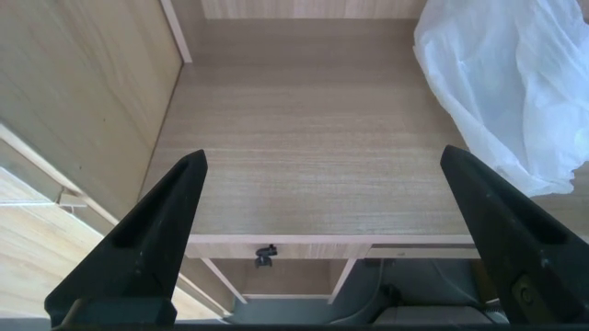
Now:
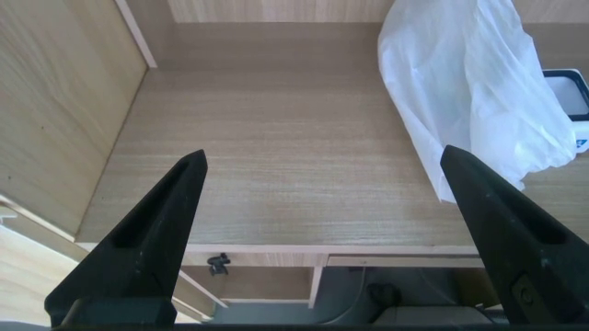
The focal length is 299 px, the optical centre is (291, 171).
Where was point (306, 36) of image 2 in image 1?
[337, 31]
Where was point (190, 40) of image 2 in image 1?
[223, 36]
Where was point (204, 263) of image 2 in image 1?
[251, 255]
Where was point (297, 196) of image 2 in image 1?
[345, 187]
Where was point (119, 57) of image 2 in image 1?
[161, 51]
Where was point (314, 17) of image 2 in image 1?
[343, 12]
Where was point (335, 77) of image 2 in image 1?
[370, 72]
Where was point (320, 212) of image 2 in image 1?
[369, 203]
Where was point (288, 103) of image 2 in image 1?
[326, 97]
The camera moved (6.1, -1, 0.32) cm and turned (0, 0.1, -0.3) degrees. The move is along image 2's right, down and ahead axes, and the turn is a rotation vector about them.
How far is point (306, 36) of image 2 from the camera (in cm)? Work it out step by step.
Same point in image 1: (337, 31)
Lens distortion: small
Without the rotation = (337, 31) rotated by (0, -0.1, 0.3) degrees = (337, 31)
Shift in x = 337 - 306 = 31 px
Pixels from centre = 337 - 291 = 46 px
Depth = (focal length * move right - pixels from centre * move ahead) / shift = (299 * 6.1 - 46 * 0.32) / 31 = (1823.9 - 14.72) / 31 = 1809.18 / 31 = 58.4 cm
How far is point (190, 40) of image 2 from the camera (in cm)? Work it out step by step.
Same point in image 1: (223, 36)
Lens distortion: small
Without the rotation = (223, 36) rotated by (0, -0.1, 0.3) degrees = (223, 36)
Shift in x = 223 - 190 = 33 px
Pixels from centre = 223 - 291 = -68 px
Depth = (focal length * move right - pixels from centre * move ahead) / shift = (299 * 6.1 - (-68) * 0.32) / 33 = (1823.9 - (-21.76)) / 33 = 1845.66 / 33 = 55.9 cm
